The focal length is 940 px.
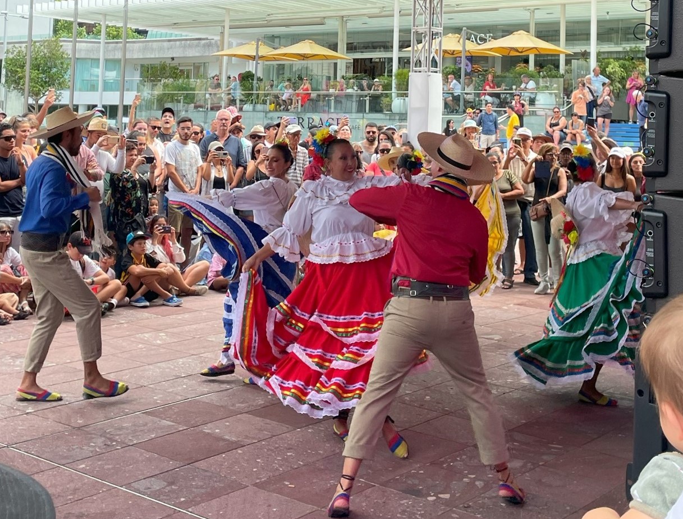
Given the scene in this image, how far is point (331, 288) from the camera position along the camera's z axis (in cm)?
568

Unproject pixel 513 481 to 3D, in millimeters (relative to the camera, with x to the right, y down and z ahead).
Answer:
(837, 1079, 4568)

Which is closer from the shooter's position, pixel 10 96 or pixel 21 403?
pixel 21 403

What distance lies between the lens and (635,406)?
11.9 feet

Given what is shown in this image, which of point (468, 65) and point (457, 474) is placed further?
point (468, 65)

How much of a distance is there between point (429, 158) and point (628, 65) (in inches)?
806

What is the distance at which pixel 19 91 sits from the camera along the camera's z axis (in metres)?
45.2

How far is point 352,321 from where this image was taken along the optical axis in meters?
5.55

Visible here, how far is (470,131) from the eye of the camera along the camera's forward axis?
14784 mm

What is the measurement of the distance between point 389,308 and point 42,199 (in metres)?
2.56

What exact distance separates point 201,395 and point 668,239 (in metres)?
3.90

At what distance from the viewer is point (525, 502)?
4.61 m

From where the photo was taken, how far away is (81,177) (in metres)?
6.03

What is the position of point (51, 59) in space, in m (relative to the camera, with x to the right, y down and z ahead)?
(-13.52, -9.31, 43.74)

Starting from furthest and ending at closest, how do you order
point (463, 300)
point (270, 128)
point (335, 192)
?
1. point (270, 128)
2. point (335, 192)
3. point (463, 300)

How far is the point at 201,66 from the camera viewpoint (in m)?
44.5

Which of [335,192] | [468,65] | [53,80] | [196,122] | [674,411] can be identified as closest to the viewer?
[674,411]

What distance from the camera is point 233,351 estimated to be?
20.7ft

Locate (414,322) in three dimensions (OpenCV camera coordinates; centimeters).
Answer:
(34, 30, 439)

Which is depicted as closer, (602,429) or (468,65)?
(602,429)

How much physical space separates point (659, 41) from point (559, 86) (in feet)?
55.8

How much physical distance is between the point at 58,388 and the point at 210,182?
4972 millimetres

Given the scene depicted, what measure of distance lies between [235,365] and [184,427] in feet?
5.19
